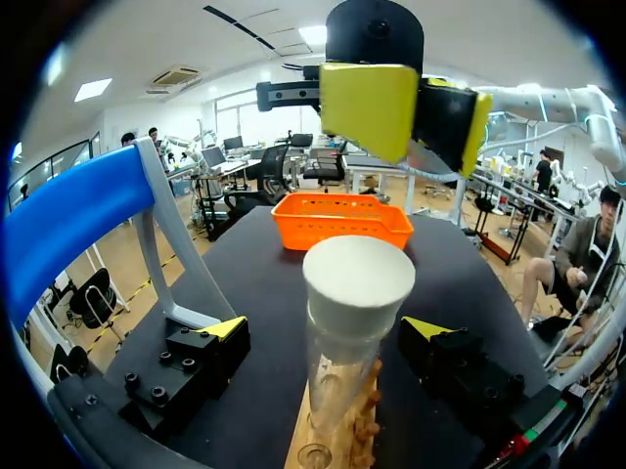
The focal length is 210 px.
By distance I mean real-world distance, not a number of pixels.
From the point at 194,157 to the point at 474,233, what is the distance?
352.9 centimetres

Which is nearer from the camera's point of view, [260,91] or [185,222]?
[260,91]

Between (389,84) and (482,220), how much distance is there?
3564 mm

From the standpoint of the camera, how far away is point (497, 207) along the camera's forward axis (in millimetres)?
3002

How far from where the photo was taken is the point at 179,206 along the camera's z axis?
10.730 ft

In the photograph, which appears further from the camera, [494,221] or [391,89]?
[494,221]

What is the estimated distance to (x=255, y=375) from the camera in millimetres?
208

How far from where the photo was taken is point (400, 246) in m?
0.41

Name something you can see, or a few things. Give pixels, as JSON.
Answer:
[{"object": "clear tube", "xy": [336, 376]}, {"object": "white stopper", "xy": [359, 277]}]

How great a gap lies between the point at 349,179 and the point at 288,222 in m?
2.23

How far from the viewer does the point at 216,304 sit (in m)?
0.22

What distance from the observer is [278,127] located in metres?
4.66

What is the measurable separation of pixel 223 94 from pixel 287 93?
6.22 meters

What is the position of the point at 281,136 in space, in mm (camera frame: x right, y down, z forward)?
(-1071, -2782, 4756)

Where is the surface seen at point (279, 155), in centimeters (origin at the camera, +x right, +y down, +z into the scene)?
(-34.0, -69.1, 149.3)

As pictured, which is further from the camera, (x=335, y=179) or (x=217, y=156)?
(x=335, y=179)

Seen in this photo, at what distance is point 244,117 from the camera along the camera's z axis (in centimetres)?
460.7

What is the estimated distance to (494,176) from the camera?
9.521 ft
